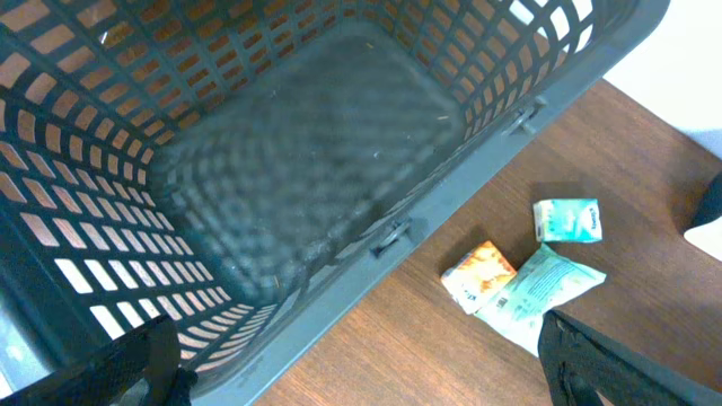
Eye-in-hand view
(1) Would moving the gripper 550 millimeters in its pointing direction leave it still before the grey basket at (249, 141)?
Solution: No
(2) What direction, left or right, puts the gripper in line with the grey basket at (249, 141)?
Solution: left
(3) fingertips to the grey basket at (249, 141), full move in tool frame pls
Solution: 129 millimeters to the left; 48 millimeters down; 334 millimeters forward
